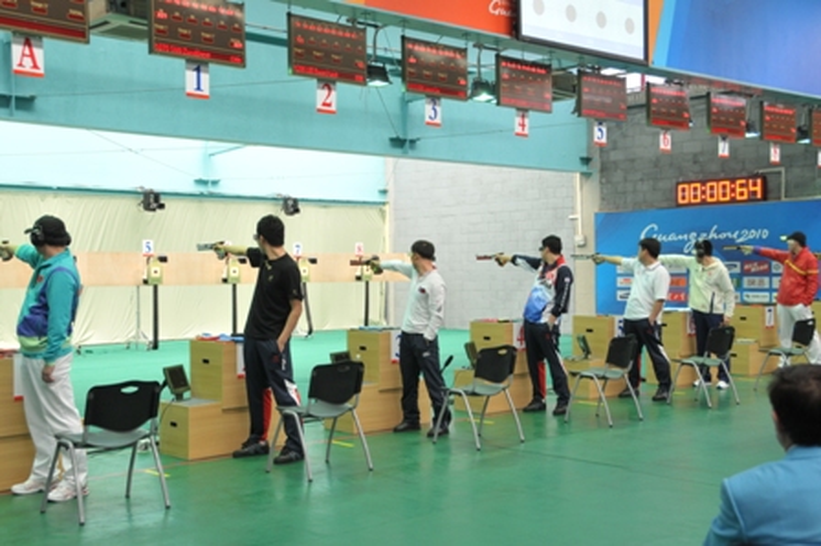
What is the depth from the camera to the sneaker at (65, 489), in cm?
672.3
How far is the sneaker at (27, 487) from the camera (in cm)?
691.3
